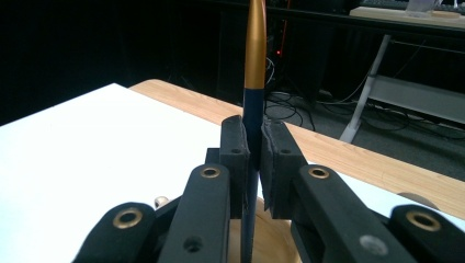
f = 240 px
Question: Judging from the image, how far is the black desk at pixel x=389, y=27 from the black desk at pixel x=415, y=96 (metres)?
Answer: About 0.711 metres

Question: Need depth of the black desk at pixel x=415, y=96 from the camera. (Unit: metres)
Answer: About 1.294 metres

